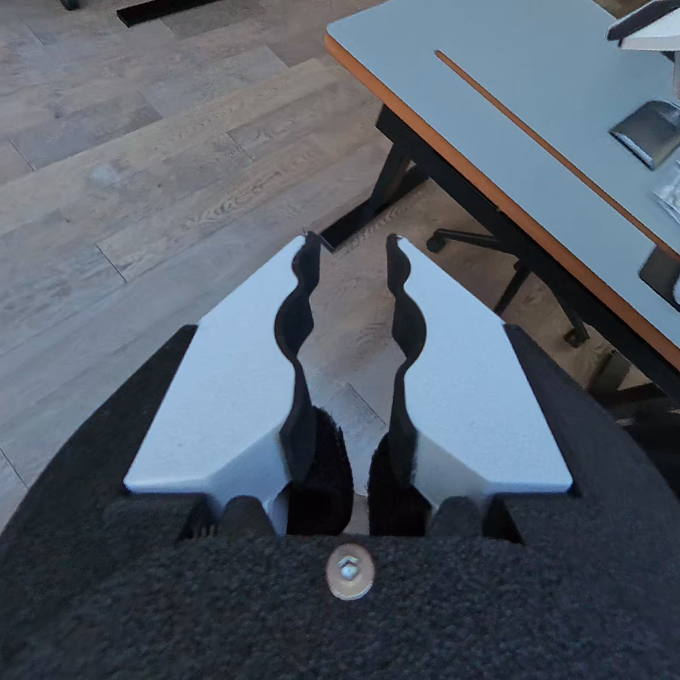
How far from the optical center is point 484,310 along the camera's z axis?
0.10m

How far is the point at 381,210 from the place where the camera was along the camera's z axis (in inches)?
58.46

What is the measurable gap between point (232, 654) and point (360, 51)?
0.84 m

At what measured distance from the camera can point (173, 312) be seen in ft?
4.08

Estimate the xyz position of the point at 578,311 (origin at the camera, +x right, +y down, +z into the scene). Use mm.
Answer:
(444, -63, 740)

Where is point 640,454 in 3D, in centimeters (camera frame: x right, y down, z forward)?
(5.0, 1.8, 6.9)

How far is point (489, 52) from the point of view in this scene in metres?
0.75

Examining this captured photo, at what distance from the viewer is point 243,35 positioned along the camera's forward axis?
165.1 cm

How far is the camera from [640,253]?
659 millimetres

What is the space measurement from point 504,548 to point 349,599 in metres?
0.02

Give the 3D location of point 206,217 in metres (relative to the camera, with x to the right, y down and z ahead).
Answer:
(-0.447, -0.435, 1.360)

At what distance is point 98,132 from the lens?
1.37m

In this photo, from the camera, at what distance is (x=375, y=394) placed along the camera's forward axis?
1296mm

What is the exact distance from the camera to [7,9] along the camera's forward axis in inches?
56.70
